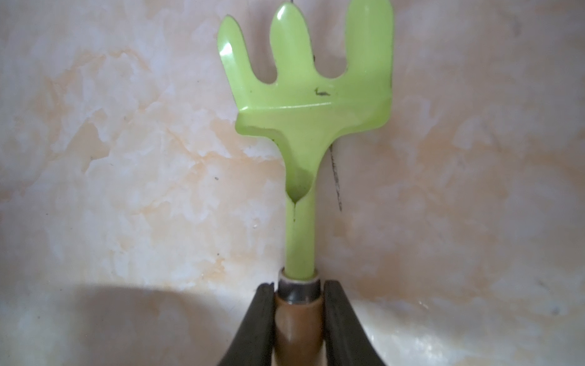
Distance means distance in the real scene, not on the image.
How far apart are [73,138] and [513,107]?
0.26m

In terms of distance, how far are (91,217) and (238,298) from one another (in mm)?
121

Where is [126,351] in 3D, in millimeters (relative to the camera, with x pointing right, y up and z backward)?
(-113, -107, -147)

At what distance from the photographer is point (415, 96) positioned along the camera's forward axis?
0.09 metres

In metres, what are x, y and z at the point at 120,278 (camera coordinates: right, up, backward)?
(-0.117, -0.060, -0.146)

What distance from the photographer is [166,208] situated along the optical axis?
0.432 ft

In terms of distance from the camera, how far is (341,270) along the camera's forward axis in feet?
0.34

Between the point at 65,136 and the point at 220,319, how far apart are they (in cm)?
16.5

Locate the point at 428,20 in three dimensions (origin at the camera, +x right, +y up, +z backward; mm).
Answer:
(58, 65, -87)

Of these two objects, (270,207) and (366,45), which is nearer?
(366,45)

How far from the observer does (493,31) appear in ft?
0.27

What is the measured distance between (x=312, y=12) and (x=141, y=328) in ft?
0.67

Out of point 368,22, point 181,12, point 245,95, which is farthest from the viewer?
point 181,12

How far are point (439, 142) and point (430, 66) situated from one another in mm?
31

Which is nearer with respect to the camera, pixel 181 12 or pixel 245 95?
pixel 245 95

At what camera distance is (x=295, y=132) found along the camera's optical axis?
93 millimetres

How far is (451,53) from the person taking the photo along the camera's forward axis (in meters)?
0.09

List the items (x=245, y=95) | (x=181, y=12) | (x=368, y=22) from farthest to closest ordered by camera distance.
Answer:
(x=181, y=12) → (x=245, y=95) → (x=368, y=22)

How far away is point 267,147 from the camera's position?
0.11 m

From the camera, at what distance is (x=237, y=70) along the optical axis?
9.7 cm

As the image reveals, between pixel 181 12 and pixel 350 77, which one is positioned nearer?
pixel 350 77

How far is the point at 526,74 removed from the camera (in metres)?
0.08

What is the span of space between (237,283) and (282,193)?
5.5 centimetres
